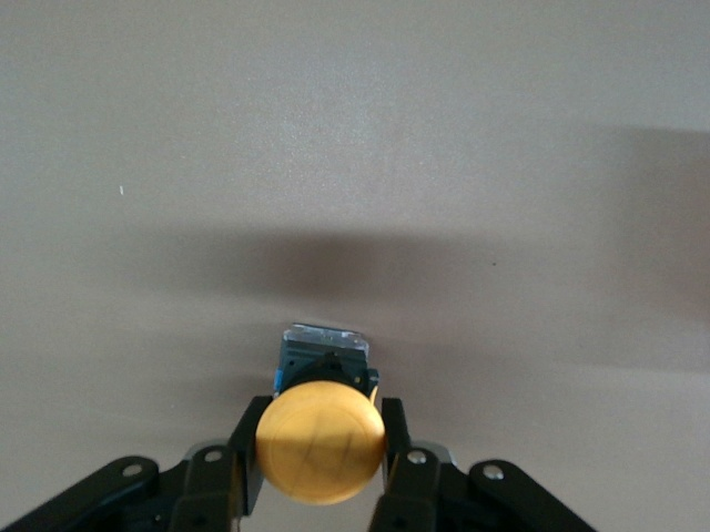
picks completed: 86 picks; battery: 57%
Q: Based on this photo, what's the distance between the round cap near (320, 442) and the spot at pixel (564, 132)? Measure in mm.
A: 165 millimeters.
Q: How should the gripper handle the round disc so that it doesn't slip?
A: Hold it by opposite sides of its rim with a steady, gentle squeeze.
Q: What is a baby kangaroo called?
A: A joey
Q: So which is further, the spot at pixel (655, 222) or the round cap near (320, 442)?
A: The spot at pixel (655, 222).
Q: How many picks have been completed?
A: 86 picks
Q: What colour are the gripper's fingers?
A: Black
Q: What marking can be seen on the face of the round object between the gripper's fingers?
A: Faint crossing lines
